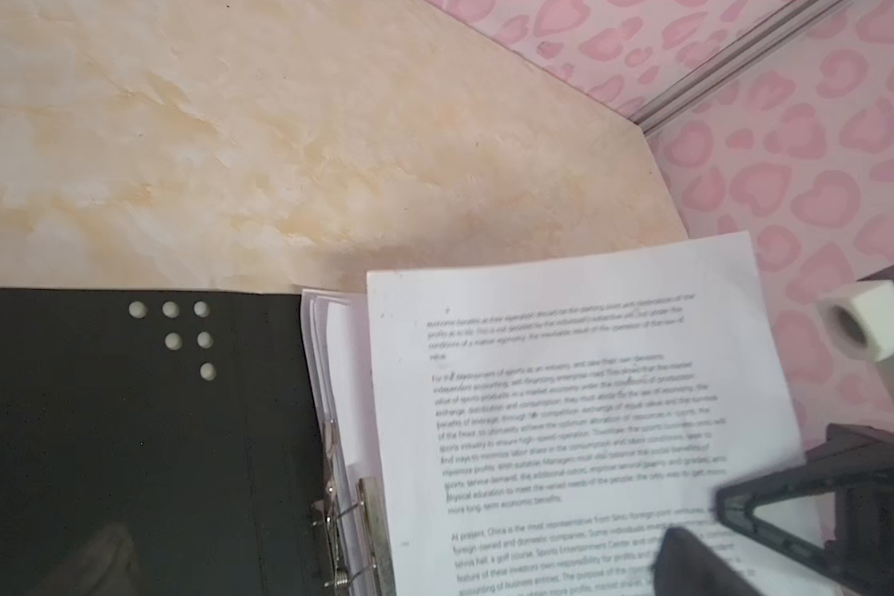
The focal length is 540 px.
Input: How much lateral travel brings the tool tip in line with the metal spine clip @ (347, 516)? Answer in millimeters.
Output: 20 millimeters left
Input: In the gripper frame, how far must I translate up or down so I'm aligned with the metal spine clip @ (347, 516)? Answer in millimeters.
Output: 139 millimeters down
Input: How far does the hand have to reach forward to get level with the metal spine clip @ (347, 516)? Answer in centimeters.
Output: around 12.0 centimeters
